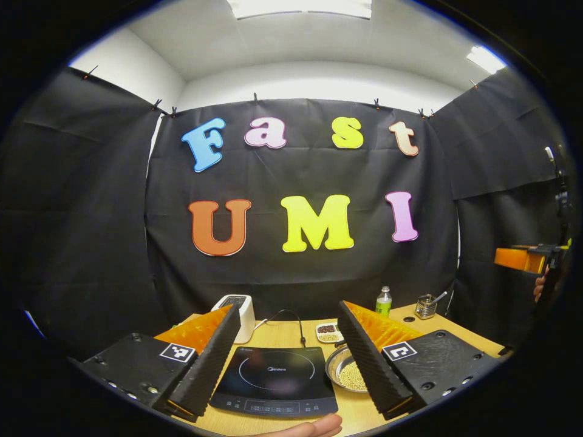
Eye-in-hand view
I'd like the distance from the camera to the green-labelled bottle located at [383, 301]. In inches, please. Say it as you would aloud. twenty-three inches
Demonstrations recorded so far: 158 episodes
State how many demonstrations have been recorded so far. 158 episodes
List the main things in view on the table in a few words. Black cooktop, metal bowl, small divided dish, bottle, white appliance.
How much more depth does the spot at pixel [173, 260] have than the counter located at [294, 332] in inches? Say it as you would aloud. seven inches
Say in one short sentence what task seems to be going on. A two-jawed gripper seems to be getting ready for a cooking task at a table.
Distance of the small divided dish located at [328, 332] from camera < 10 inches? nope
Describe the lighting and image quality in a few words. Brightly lit, fairly clear, with fisheye distortion and dark corners.
